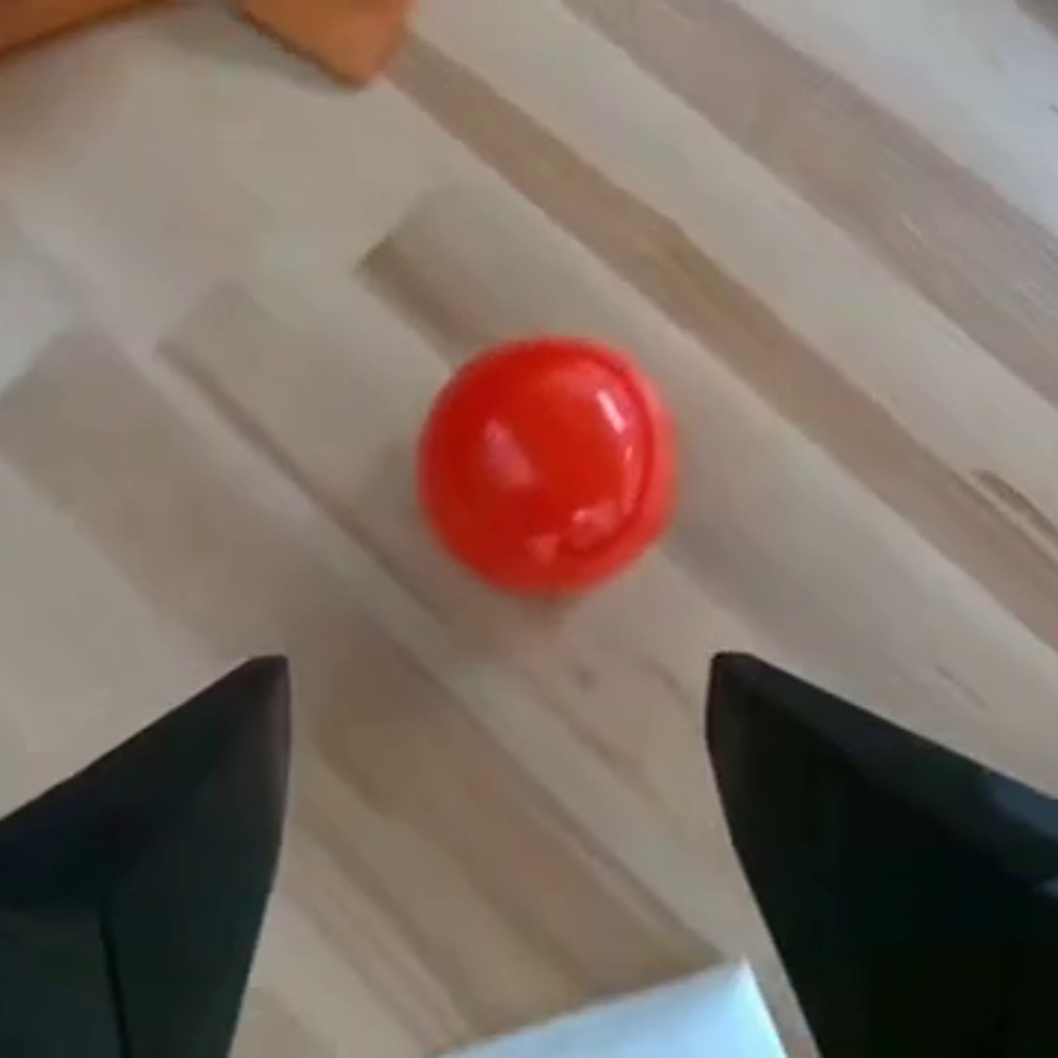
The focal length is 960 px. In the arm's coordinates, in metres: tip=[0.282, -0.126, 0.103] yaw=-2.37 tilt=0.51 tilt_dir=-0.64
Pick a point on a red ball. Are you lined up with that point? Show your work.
Red ball: pixel (548, 465)
Where the gripper would land: (507, 681)
Gap right in the picture ~ 0.008 m
Gap up in the picture ~ 0.043 m
Picture right, in the arm's axes = (cos(yaw), sin(yaw)) = (cos(-2.37), sin(-2.37)) = (-0.717, -0.697)
Picture up, in the arm's axes = (-sin(yaw), cos(yaw)) = (0.697, -0.717)
Move = gap right * picture right + gap up * picture up = 0.008 * (-0.717, -0.697) + 0.043 * (0.697, -0.717) = (0.024, -0.036) m
Target = tip + move = (0.282, -0.126) + (0.024, -0.036) = (0.306, -0.162) m
Distance to move = sqrt(0.024**2 + (-0.036)**2) = 0.043 m
Lined up (within 0.02 m)? 0.043 >= 0.02, so no
